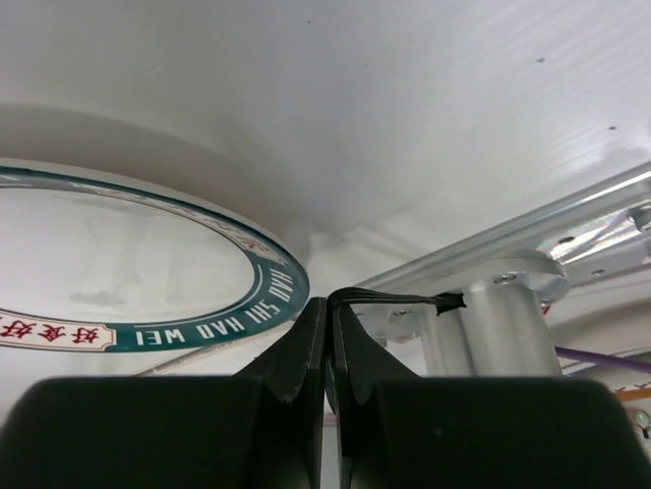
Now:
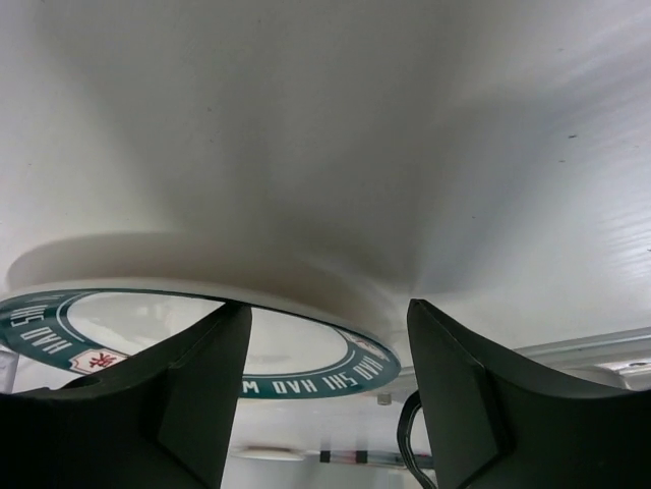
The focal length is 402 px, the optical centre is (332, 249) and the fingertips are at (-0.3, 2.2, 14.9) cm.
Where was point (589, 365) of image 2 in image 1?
[518, 249]
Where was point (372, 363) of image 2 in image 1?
[281, 276]
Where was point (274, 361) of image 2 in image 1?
[186, 300]
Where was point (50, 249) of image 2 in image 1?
out of view
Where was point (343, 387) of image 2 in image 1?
[268, 318]
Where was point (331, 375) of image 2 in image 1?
[252, 306]
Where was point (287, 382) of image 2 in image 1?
[211, 324]
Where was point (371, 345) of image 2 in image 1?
[264, 245]
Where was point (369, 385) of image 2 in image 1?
[290, 309]
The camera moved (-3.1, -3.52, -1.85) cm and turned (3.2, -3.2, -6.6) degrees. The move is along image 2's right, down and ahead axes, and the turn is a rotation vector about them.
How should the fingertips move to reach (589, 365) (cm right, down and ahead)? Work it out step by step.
Match in image 1: (518, 249)
Lens distortion: small
With the camera's turn undone = (518, 249) rotated by (-3.2, 3.2, 6.6) degrees = (544, 295)
Disparity in y = 295 − 365 = -70 px
Pixels from centre = 295 − 249 = 46 px
Depth = (focal length × move down − pixels from centre × move ahead) / disparity = (402 × (-3.52) − 46 × (-1.85)) / (-70) = (-1415.04 − (-85.1)) / (-70) = -1329.94 / (-70) = 19.0 cm
Right of the camera ≈ 12.3 cm
Down from the camera ≈ 5.5 cm
Offset = (right, down, depth) − fingertips = (12.3, 5.5, 19.0) − (-0.3, 2.2, 14.9) = (12.6, 3.3, 4.1) cm
Between the fingers? no
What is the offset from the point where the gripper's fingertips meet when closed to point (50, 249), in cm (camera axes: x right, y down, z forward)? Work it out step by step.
Match in image 1: out of view, so can't triangulate
Depth ≈ 12.9 cm
Right of the camera ≈ -9.2 cm
Down from the camera ≈ 0.0 cm
Offset = (right, down, depth) − fingertips = (-9.2, 0.0, 12.9) − (-0.3, 2.2, 14.9) = (-8.9, -2.2, -2.0) cm
Between the fingers? no
